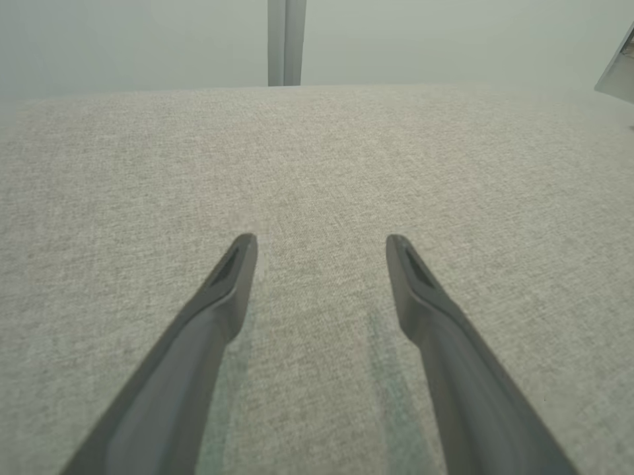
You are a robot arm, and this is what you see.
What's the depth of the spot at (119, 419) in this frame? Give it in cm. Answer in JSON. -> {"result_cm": 5.5}
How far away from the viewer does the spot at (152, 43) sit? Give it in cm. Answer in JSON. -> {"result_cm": 46.0}
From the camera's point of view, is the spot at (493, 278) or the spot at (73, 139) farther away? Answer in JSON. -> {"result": "spot at (73, 139)"}
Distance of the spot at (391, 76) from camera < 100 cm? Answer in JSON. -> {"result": true}
